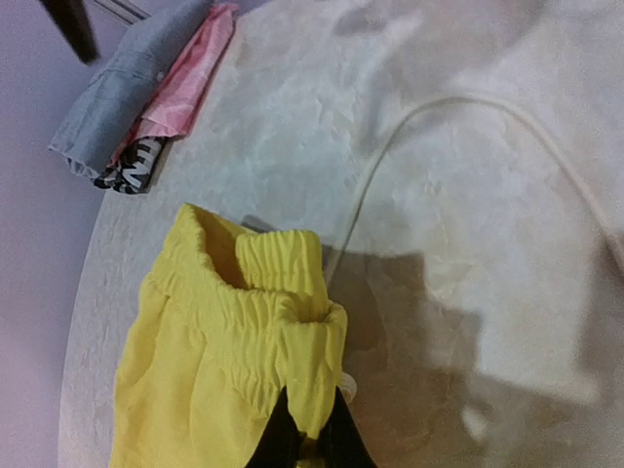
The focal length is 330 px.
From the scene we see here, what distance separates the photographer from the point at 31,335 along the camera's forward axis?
409mm

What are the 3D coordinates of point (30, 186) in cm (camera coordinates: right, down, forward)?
(-45.1, -6.8, 40.3)

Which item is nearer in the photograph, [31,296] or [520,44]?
[520,44]

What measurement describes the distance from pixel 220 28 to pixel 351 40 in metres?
0.226

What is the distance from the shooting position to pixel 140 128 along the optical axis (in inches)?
13.39

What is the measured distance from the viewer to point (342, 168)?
0.641ft

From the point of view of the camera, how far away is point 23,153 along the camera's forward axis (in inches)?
15.21

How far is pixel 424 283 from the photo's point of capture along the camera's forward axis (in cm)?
14.5

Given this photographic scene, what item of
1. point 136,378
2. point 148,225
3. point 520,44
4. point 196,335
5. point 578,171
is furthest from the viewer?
point 148,225

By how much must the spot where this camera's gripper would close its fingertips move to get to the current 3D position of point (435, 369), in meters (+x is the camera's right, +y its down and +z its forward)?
(0.055, 0.009, 0.037)

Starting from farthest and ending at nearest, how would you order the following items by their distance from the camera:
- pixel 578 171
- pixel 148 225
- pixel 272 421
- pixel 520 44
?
pixel 148 225 > pixel 520 44 > pixel 578 171 > pixel 272 421

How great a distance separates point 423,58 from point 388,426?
20.9 cm

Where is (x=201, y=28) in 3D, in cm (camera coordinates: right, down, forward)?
(-14.1, -26.0, 36.2)

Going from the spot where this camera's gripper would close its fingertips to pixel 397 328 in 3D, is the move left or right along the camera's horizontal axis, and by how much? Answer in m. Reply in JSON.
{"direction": "right", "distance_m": 0.040}

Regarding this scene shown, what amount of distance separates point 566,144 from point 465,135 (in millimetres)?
53

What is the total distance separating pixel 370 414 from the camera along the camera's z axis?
139 mm

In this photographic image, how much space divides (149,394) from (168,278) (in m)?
0.095

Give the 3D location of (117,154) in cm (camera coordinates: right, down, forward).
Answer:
(-23.2, -9.0, 34.9)

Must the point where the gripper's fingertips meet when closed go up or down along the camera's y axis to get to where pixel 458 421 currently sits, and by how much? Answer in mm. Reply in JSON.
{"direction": "down", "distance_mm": 29}

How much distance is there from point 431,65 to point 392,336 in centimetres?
15.8

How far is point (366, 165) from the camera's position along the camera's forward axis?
0.185 meters

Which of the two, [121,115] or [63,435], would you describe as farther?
[63,435]

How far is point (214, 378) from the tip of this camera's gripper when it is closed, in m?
0.108

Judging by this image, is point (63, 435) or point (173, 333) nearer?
point (173, 333)

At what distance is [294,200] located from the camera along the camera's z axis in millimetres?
211

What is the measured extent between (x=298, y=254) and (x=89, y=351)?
0.411 m

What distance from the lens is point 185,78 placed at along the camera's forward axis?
1.161 ft
